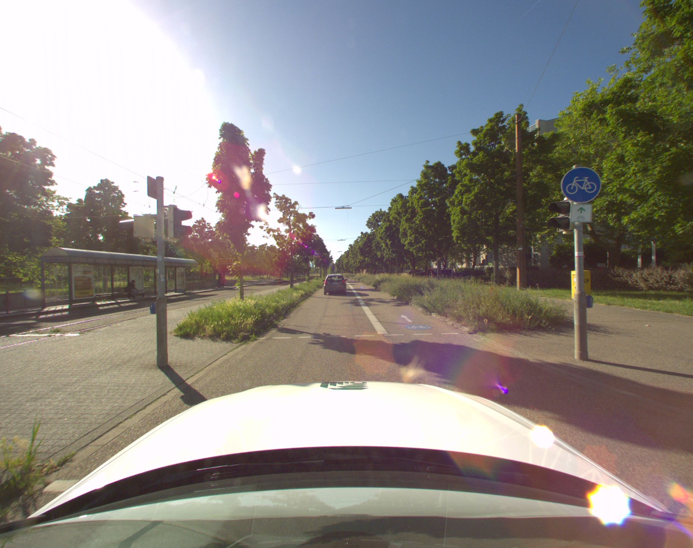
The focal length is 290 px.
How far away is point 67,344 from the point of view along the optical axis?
6355 mm

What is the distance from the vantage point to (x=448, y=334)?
22.8ft

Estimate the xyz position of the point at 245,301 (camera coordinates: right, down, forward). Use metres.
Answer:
(-3.82, 1.02, 10.69)

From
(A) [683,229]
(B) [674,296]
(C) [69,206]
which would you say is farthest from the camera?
(C) [69,206]

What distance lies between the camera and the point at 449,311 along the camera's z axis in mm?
8259

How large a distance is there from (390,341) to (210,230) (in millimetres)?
58457

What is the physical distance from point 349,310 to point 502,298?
570 cm

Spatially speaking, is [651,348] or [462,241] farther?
[462,241]

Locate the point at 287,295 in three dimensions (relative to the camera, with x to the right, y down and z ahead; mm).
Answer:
(-3228, 1130, 15436)

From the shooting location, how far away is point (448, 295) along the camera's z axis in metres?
9.12

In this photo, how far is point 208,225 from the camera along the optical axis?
5974cm

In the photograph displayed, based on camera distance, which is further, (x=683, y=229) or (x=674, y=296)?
(x=674, y=296)

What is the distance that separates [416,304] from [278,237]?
11902 millimetres

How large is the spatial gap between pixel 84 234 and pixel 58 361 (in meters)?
35.1

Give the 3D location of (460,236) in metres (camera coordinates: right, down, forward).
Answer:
(7.93, -2.63, 20.14)

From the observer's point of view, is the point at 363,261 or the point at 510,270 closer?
the point at 510,270

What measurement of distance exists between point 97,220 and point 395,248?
3601 cm

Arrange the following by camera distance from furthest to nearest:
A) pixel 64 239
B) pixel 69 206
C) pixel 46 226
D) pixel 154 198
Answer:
pixel 69 206 > pixel 64 239 > pixel 46 226 > pixel 154 198

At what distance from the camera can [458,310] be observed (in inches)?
323

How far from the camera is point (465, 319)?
7525 mm

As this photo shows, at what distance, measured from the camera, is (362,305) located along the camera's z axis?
13.6 m

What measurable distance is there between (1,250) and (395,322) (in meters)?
30.7

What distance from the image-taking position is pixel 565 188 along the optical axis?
488 centimetres
